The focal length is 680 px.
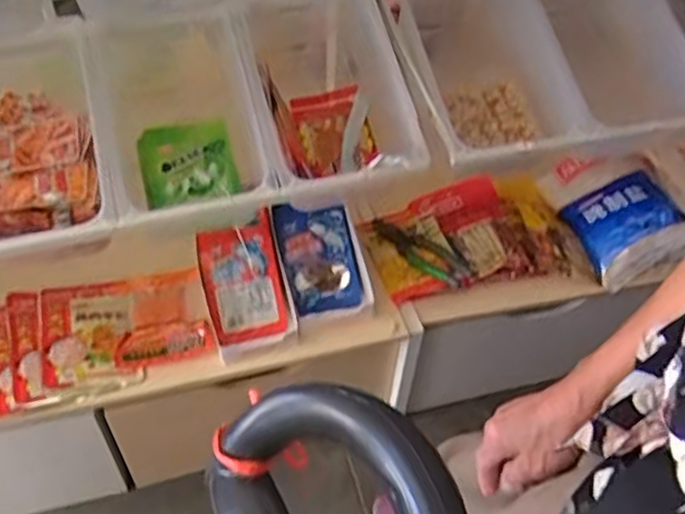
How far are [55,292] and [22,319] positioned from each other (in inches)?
2.48

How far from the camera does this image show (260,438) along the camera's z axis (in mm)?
376

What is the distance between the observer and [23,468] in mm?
1042

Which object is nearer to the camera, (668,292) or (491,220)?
(668,292)

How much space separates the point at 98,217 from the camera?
2.610ft

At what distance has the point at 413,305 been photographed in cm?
109.1

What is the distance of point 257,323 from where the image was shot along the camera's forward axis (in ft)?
3.383

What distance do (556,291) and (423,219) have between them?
0.251 m

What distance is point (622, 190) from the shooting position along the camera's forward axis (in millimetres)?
1190

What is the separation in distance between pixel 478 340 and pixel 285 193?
592mm

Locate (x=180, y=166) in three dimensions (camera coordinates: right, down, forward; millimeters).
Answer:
(-221, -123, 924)

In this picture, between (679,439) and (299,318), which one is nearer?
(679,439)

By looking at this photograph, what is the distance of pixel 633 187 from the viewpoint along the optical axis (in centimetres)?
118.7

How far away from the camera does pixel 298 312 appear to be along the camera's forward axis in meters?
1.047

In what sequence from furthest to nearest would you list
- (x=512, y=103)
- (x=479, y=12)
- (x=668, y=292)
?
1. (x=479, y=12)
2. (x=512, y=103)
3. (x=668, y=292)

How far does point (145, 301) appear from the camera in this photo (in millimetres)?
1081

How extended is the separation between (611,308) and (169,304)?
2.705 feet

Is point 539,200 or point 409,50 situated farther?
point 539,200

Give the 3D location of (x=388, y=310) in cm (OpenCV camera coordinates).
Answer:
(7.2, 8.4, 107.3)

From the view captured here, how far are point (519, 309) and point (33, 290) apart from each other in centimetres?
77.7

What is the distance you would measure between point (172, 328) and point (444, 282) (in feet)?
1.407

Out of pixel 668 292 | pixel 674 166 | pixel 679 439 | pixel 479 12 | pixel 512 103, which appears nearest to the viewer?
pixel 679 439

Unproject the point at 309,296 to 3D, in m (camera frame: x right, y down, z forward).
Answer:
(-0.052, 0.061, 1.061)
